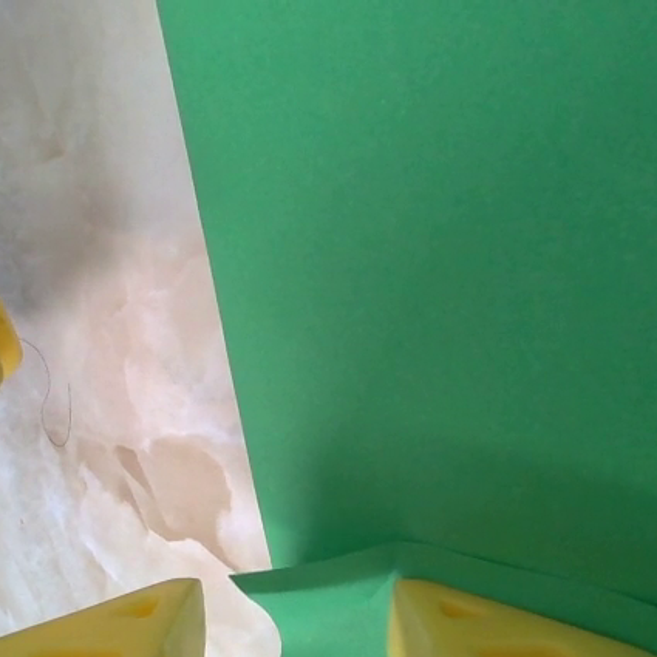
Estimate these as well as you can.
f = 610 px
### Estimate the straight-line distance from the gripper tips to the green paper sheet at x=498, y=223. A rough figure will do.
approx. 6 centimeters

